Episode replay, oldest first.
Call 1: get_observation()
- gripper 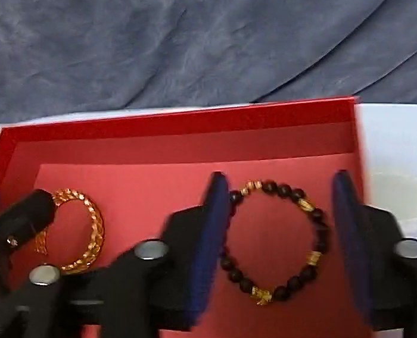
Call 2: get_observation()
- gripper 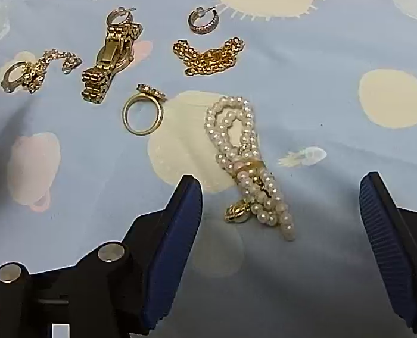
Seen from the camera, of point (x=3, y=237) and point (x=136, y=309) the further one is point (x=3, y=237).
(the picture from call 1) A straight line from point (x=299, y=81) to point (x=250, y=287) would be 526 mm long.
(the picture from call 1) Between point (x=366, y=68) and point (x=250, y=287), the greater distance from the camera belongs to point (x=366, y=68).
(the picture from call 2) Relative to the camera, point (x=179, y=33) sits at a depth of 193 mm.
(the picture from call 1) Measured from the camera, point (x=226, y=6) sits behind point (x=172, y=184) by 358 mm.
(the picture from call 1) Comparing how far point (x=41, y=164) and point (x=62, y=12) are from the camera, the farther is point (x=62, y=12).
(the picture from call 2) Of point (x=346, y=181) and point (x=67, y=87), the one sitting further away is point (x=67, y=87).
